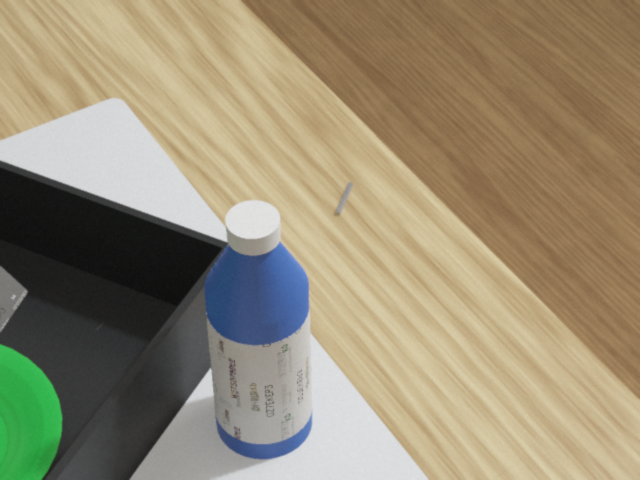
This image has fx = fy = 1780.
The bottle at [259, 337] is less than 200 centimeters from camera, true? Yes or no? Yes
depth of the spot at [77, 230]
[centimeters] 116.0
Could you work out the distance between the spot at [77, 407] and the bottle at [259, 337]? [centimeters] 16.5
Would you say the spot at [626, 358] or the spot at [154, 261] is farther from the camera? spot at [626, 358]
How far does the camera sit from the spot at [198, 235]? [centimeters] 110.8
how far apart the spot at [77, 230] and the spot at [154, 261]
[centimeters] 5.8
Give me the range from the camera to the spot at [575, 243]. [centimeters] 232.5
